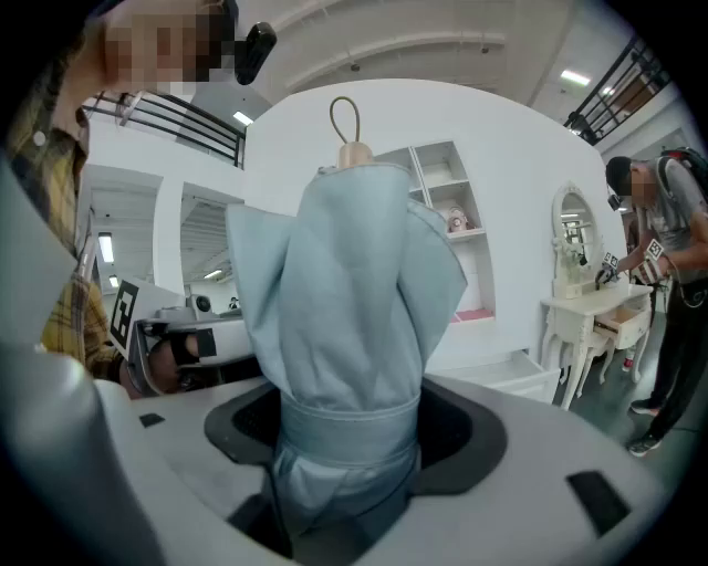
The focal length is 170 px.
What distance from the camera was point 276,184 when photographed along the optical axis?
4.714ft

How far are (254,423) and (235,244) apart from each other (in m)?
0.085

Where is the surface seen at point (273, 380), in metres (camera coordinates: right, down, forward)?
(-0.039, 0.045, 0.070)

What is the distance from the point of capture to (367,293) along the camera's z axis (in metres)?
0.066

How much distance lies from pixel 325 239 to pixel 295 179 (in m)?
1.693

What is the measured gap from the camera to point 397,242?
6.6 centimetres

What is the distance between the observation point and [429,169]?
1004 mm

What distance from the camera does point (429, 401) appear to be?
72 millimetres

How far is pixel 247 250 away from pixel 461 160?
3.914 feet

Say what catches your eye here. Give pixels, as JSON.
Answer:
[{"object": "drawer", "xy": [521, 375]}]

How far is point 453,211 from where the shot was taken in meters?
0.914

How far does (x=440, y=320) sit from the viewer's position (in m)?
0.079

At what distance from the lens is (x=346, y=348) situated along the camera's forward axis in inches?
2.66

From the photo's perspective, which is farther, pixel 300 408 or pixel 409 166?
pixel 409 166

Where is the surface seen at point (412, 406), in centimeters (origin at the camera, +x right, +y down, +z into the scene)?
(2.9, 5.9, 7.1)

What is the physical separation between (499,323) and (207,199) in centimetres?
287.0

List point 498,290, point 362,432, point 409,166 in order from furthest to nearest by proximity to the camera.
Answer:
1. point 409,166
2. point 498,290
3. point 362,432

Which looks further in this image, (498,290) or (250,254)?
(498,290)
